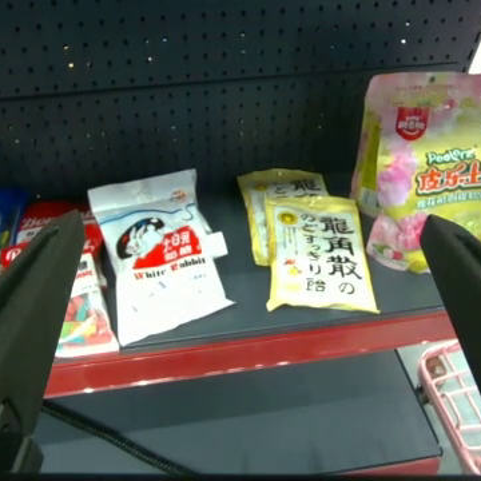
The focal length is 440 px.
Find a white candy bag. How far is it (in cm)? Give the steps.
Pixel: (159, 241)
Edge pixels: (113, 265), (214, 244)
Size in the image = √((214 - 113)² + (265 - 244)²) = 103 px
Actual size ≈ 12.5 cm
Distance from the camera = focal length × actual size / size in the image = 440 × 12.5 / 103 = 53.4 cm
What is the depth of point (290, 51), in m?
0.570
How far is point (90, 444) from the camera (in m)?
0.784
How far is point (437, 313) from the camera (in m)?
0.530
